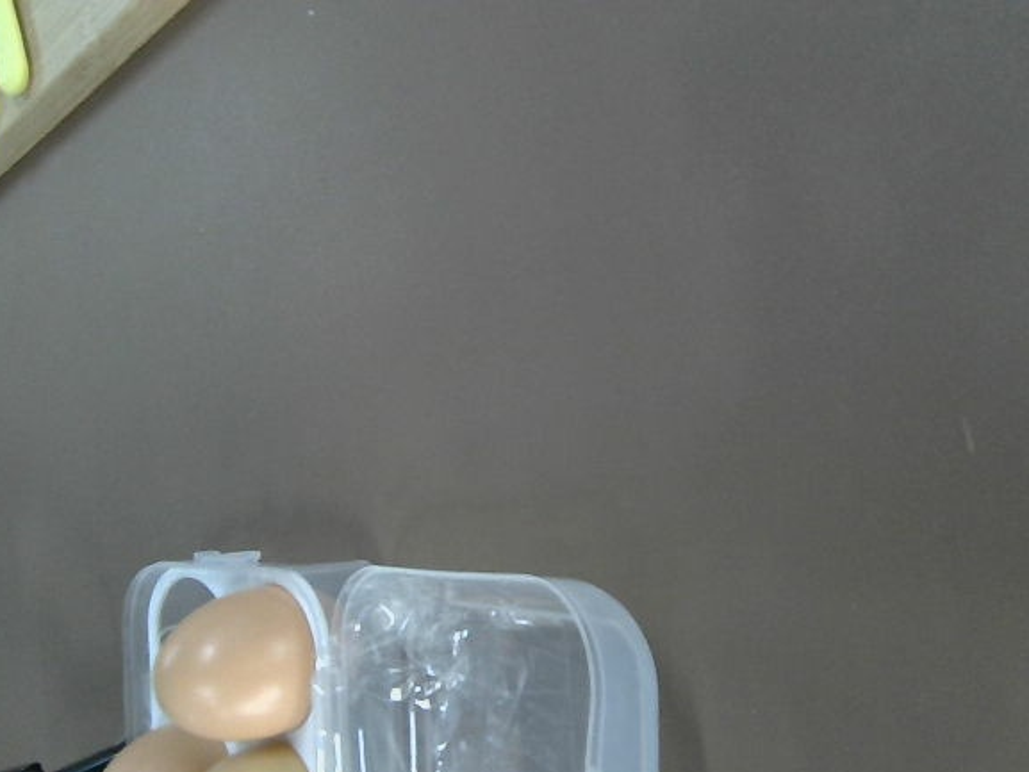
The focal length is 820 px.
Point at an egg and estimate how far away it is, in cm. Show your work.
Position in the image: (232, 669)
Edges: (155, 687), (313, 651)
Size in pixels = sqrt((313 - 155)**2 + (687 - 651)**2) = 162 px
Actual size ~ 4.5 cm
Distance from the camera = focal length * actual size / size in pixels = 820 * 4.5 / 162 = 22.8 cm
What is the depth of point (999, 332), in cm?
16.6
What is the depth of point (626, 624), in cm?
21.2
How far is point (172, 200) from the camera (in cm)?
34.3
